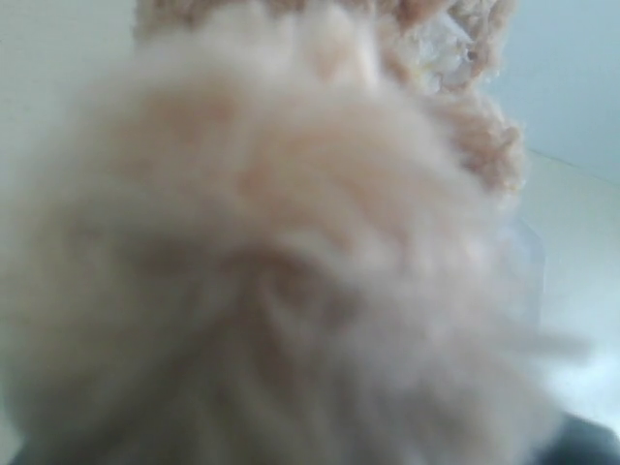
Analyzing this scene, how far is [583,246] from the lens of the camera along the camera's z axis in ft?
2.414

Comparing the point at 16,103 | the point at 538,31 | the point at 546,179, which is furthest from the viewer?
the point at 546,179

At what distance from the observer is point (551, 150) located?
832 mm

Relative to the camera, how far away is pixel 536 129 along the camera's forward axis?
0.772 m

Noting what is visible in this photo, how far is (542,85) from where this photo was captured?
0.688 meters

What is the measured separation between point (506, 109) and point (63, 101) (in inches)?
23.82

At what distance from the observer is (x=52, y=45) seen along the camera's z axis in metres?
0.367

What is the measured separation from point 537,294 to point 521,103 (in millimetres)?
293

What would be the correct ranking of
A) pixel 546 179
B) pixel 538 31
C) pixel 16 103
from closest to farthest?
pixel 16 103 → pixel 538 31 → pixel 546 179

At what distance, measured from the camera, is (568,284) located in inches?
25.05

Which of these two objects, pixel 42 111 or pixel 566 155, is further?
pixel 566 155

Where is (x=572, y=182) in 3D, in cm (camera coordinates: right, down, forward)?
(47.1, -5.1, 86.0)

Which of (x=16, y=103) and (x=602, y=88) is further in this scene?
(x=602, y=88)

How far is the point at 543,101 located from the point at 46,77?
658 mm

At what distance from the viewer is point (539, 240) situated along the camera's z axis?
2.166 feet

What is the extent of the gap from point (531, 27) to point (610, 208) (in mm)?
481

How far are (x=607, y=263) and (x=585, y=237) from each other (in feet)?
0.170

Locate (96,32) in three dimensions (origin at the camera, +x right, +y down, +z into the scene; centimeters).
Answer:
(-17.6, -14.8, 39.9)

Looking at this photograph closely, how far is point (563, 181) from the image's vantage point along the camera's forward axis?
837 mm

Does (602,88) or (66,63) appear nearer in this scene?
(66,63)

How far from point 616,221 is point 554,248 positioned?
30.4 centimetres

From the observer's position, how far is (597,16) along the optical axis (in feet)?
1.968

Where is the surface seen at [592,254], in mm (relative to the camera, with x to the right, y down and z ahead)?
(436, 66, 739)
